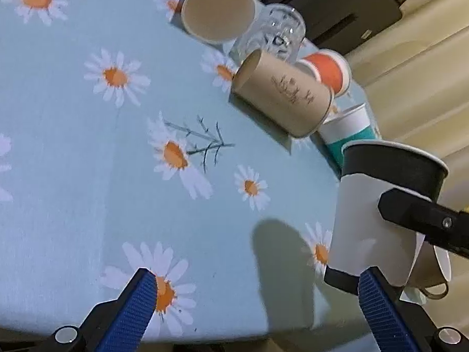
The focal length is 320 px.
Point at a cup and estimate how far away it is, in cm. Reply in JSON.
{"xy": [293, 99], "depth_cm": 29.3}
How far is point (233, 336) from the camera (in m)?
0.20
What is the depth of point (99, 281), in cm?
14.7
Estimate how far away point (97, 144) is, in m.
0.18
